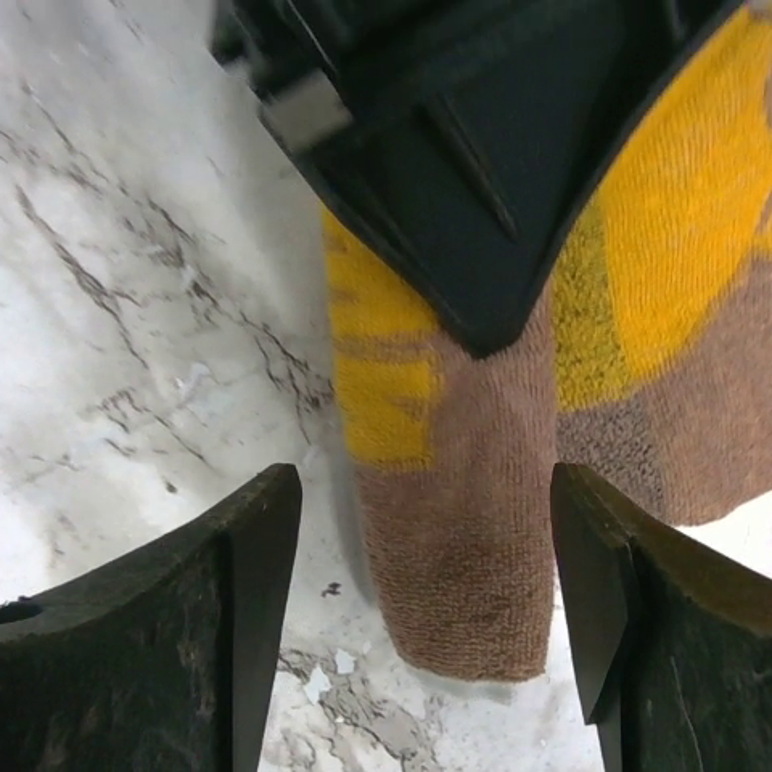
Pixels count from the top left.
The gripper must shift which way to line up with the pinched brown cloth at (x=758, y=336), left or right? Right.
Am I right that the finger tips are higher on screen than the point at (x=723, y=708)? Yes.
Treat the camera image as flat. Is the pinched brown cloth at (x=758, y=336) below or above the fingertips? Above.
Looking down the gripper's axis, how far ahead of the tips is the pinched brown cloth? Approximately 0.055 meters.
